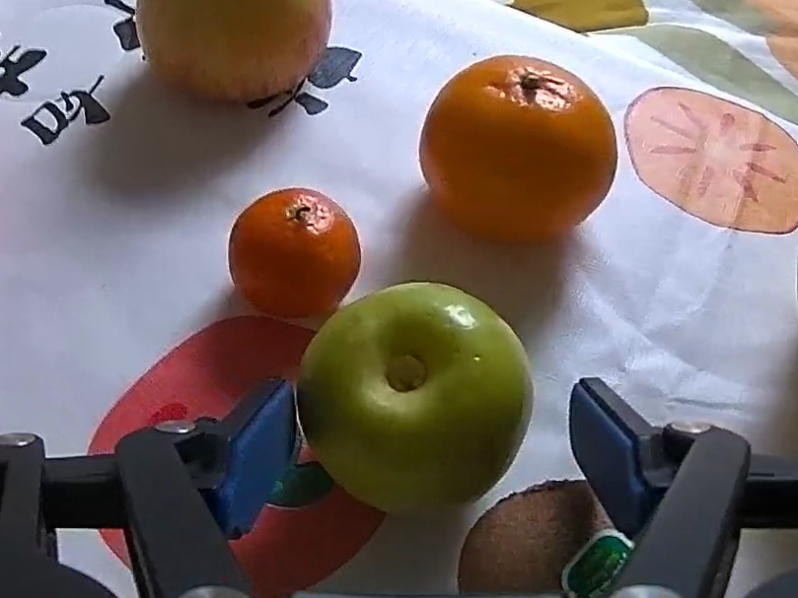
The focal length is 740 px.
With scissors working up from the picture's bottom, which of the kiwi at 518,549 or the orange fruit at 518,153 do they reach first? The kiwi
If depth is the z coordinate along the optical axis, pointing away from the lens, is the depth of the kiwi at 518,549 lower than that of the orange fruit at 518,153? Yes
